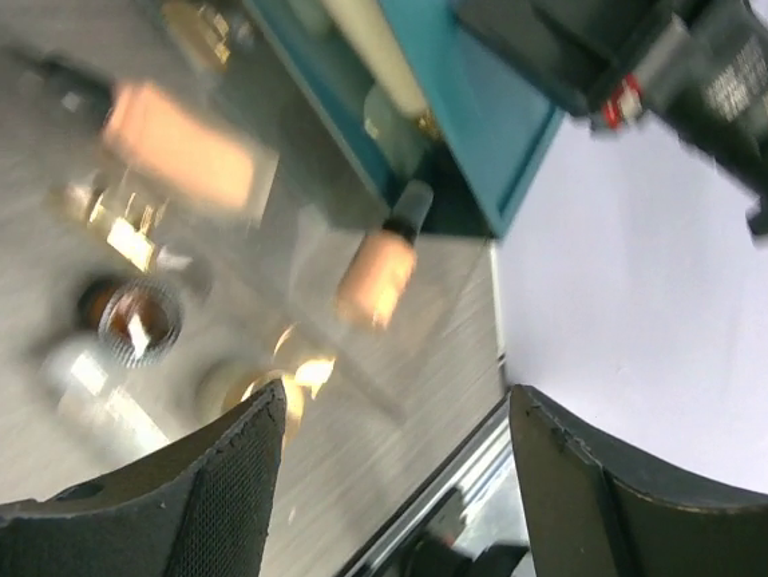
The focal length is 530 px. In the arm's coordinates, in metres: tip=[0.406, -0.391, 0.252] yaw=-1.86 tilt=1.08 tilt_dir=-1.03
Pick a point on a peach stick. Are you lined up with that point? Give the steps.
Peach stick: pixel (383, 268)
Going straight down, the gripper lands at: (87, 316)
Offset right in the picture: about 0.120 m
Offset up in the picture: about 0.024 m
Picture right, in the arm's axes = (cos(yaw), sin(yaw)) = (cos(-1.86), sin(-1.86)) = (-0.285, -0.958)
Picture up, in the arm's axes = (-sin(yaw), cos(yaw)) = (0.958, -0.285)
Move = offset right * picture right + offset up * picture up = 0.120 * (-0.285, -0.958) + 0.024 * (0.958, -0.285) = (-0.011, -0.122) m
New position = tip + move = (0.406, -0.391) + (-0.011, -0.122) = (0.395, -0.513) m
Length of the move = sqrt((-0.011)^2 + (-0.122)^2) = 0.122 m
Lined up (within 0.02 m)? 0.122 >= 0.02, so no
